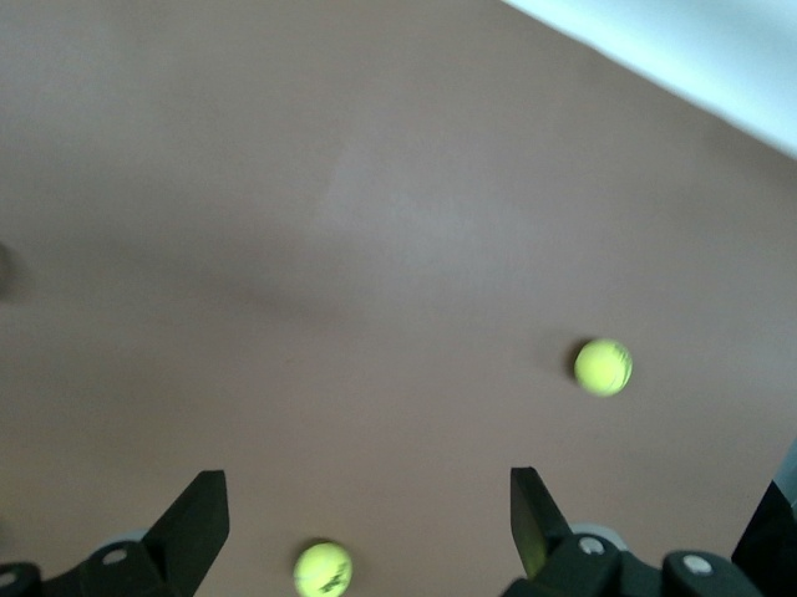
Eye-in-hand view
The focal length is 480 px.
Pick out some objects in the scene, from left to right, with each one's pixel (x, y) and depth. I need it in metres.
1. yellow tennis ball: [325, 569]; 0.613 m
2. yellow tennis ball: [603, 367]; 0.603 m

